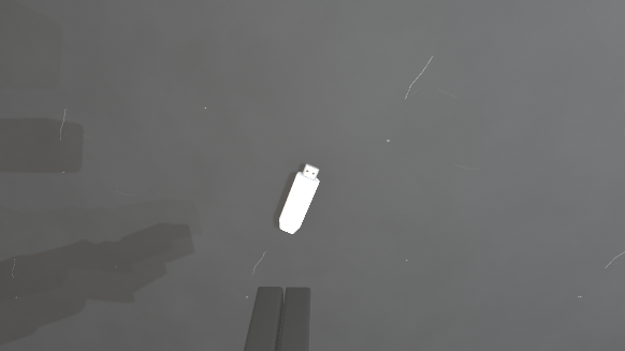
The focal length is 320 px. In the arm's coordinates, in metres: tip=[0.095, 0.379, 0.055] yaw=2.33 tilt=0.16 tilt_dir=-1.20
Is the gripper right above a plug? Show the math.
Plug: at (299, 199)
Where the gripper would land: (320, 203)
Offset right in the picture: about -0.013 m
Offset up in the picture: about 0.005 m
Picture right, in the arm's axes = (cos(yaw), sin(yaw)) = (cos(2.33), sin(2.33)) = (-0.688, 0.725)
Picture up, in the arm's axes = (-sin(yaw), cos(yaw)) = (-0.725, -0.688)
Move = offset right * picture right + offset up * picture up = -0.013 * (-0.688, 0.725) + 0.005 * (-0.725, -0.688) = (0.005, -0.013) m
New position = tip + move = (0.095, 0.379) + (0.005, -0.013) = (0.100, 0.366) m
Length of the move = sqrt(0.005^2 + (-0.013)^2) = 0.014 m
Lined up (within 0.02 m)? 0.014 < 0.02, so yes
